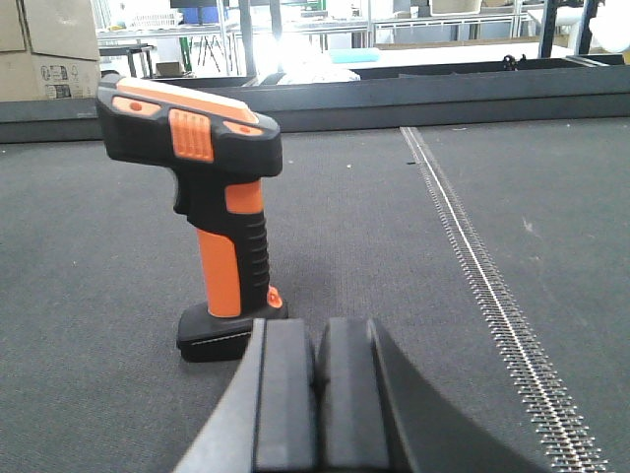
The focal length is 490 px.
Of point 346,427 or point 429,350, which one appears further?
point 429,350

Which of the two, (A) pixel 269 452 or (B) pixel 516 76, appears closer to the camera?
(A) pixel 269 452

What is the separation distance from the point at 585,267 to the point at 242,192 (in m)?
0.30

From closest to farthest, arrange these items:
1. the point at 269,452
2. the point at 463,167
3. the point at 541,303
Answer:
the point at 269,452 < the point at 541,303 < the point at 463,167

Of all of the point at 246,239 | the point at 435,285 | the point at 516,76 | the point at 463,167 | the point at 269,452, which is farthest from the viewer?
the point at 516,76

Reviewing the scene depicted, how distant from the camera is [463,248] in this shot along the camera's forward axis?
460 millimetres

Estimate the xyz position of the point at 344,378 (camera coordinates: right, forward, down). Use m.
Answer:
(0.006, 0.095, 0.031)

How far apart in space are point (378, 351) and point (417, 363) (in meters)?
0.24

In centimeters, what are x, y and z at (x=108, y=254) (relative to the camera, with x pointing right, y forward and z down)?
(-20.1, 48.7, 3.4)

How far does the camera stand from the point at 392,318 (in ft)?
1.21

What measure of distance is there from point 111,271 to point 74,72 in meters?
0.77

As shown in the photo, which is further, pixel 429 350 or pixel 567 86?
pixel 567 86

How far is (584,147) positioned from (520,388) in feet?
1.75

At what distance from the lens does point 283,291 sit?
410 millimetres

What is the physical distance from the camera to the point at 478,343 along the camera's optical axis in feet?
1.10

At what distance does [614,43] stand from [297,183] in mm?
1201

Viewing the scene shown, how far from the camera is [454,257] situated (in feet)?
1.47

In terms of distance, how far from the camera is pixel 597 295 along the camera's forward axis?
38.0cm

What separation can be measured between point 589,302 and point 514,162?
0.34 m

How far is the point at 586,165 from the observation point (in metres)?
0.64

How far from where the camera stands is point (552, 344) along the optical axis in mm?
332

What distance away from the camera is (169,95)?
0.27m

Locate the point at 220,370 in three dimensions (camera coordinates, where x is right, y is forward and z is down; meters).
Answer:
(-0.060, 0.323, 0.098)
